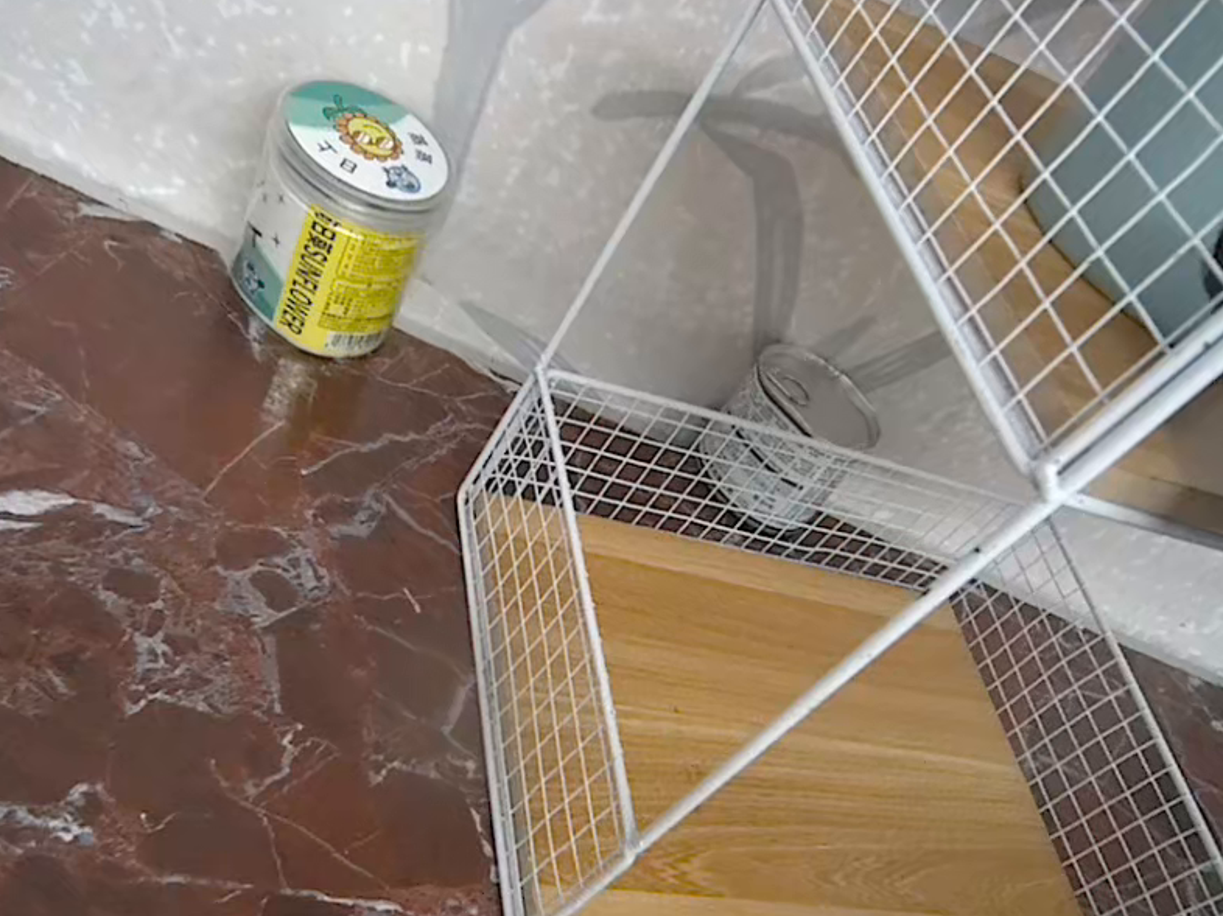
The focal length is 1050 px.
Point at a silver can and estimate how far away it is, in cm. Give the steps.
Location: (792, 398)
Endpoints: (733, 504), (840, 370)
Apparent span = sqrt((840 - 733)^2 + (504 - 370)^2) = 171 px
Real span ≈ 9.0 cm
Depth = focal length * real span / apparent span = 1050 * 9.0 / 171 = 55.3 cm
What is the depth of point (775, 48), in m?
0.467
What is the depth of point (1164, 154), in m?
0.217
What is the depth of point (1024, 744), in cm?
56.3
